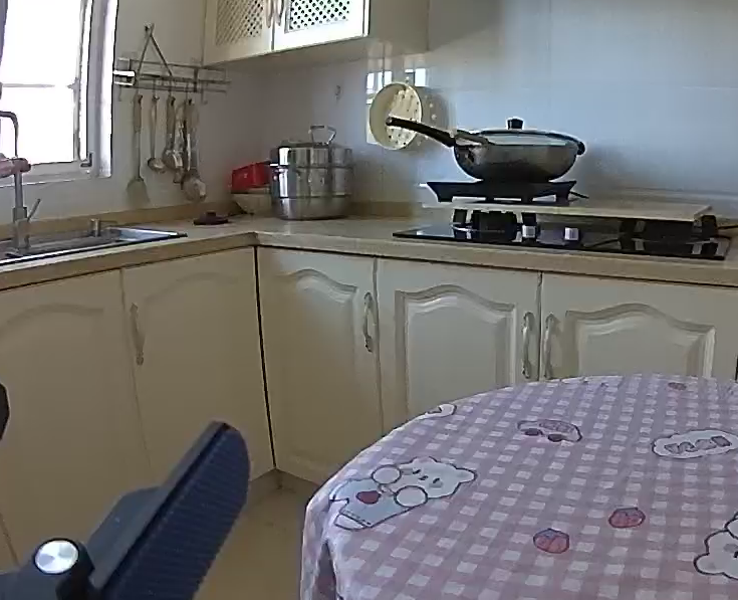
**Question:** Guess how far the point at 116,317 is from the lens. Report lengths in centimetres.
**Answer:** 135cm

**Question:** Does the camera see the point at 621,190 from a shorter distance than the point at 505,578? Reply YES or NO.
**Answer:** NO

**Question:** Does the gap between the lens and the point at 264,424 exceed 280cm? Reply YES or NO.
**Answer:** NO

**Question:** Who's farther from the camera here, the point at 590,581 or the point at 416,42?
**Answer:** the point at 416,42

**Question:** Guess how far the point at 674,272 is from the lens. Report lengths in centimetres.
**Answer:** 104cm

